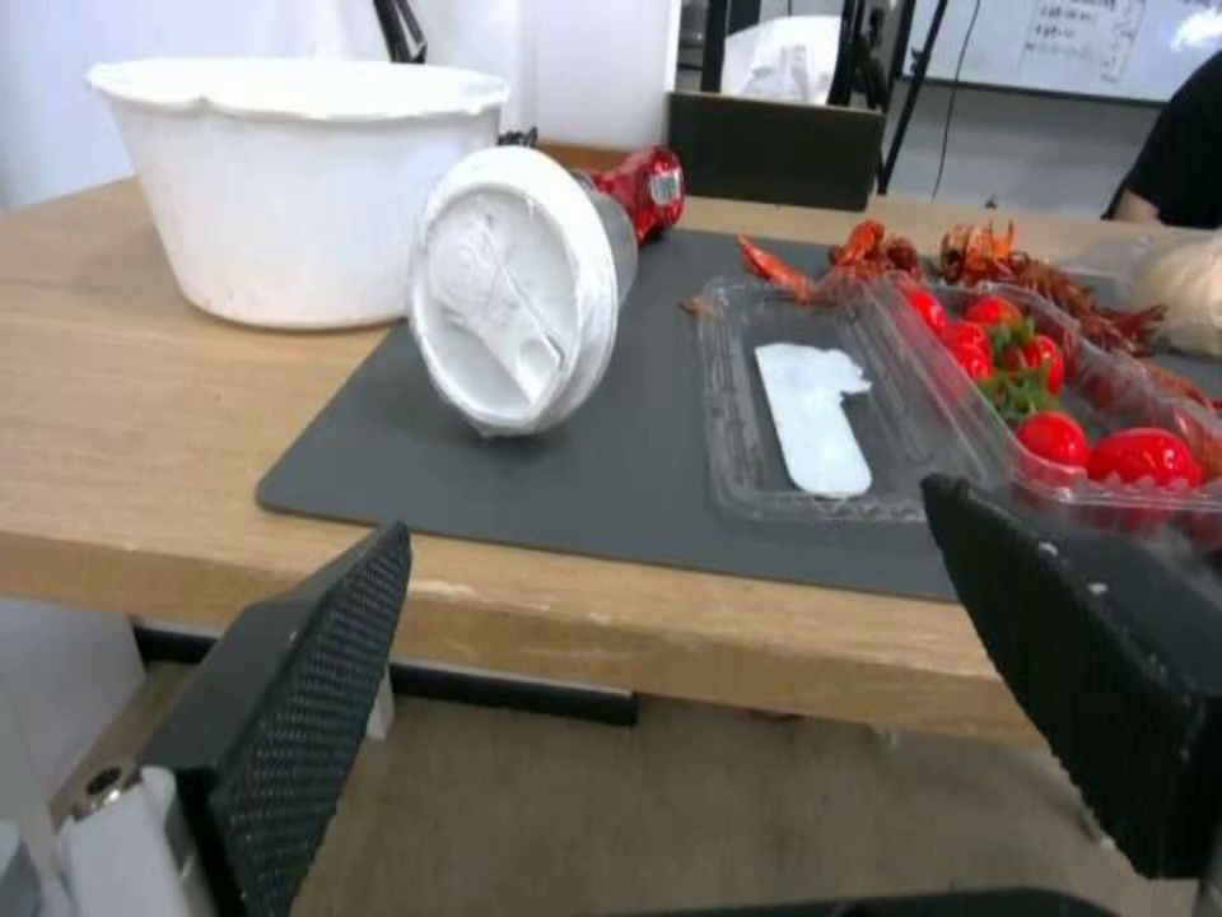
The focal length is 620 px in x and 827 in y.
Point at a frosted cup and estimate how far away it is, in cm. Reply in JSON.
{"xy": [516, 287], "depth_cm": 23.8}
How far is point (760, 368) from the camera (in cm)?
32.5
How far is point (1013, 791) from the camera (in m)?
1.062
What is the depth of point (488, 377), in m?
0.250
